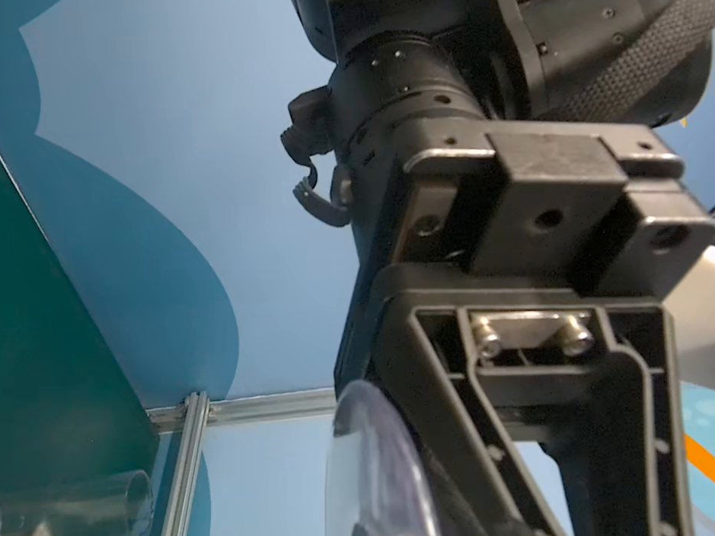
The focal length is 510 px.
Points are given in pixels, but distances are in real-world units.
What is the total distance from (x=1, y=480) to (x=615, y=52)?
25.15 inches

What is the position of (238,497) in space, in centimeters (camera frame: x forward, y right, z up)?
(84.1, -20.3, -35.8)

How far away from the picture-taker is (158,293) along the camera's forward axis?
802mm

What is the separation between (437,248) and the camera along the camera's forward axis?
5.90 inches

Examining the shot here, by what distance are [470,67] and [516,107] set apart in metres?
0.029

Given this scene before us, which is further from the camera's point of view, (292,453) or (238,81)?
(292,453)

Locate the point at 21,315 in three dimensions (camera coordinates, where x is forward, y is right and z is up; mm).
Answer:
(571, -417, -55)

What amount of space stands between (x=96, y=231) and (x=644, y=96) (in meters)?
0.721

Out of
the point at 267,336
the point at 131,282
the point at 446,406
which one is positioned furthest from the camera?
the point at 267,336

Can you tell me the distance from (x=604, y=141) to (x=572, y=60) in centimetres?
5.8

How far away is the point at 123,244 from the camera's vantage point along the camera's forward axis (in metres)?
0.741

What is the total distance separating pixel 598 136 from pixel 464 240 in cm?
4.3

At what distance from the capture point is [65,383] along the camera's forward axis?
2.108 ft

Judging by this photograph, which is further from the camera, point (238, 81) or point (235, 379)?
point (235, 379)

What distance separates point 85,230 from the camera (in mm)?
720

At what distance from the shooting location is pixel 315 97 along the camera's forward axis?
0.227 meters

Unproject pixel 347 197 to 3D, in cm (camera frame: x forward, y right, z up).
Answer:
(19.1, -0.5, 2.5)

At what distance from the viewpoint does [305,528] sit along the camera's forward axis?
2.613 feet

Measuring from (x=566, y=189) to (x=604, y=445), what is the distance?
0.198 ft

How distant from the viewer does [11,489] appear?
51.7cm

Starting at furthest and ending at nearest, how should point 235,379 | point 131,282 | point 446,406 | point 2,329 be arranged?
point 235,379
point 131,282
point 2,329
point 446,406

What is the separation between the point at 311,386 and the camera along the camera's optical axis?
3.147 feet

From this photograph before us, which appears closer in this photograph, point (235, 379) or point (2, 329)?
point (2, 329)
